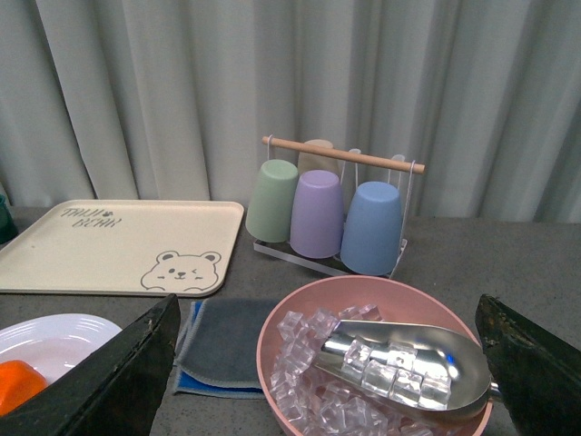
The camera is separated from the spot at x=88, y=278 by 552mm.
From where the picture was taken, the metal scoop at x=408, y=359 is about 320mm away.
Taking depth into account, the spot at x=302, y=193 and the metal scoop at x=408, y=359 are 241mm apart.
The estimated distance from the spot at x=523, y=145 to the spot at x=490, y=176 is 77mm.
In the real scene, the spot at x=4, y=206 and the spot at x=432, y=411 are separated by 745mm, point to point.
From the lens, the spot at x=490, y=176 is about 703mm away.
